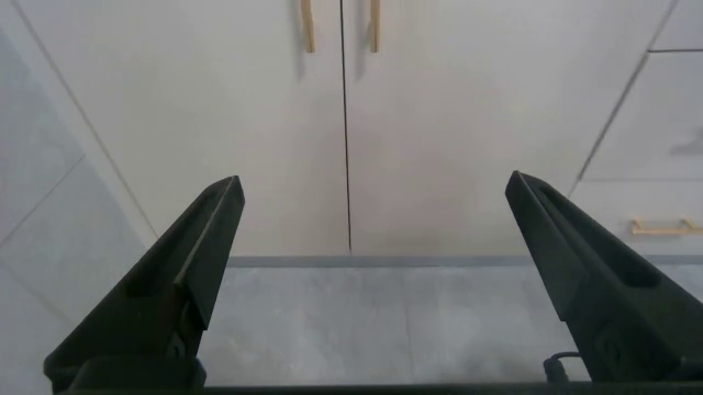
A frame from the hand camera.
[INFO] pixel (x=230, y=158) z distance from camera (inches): 24
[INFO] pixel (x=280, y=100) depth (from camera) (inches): 21
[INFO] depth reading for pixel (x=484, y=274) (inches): 36
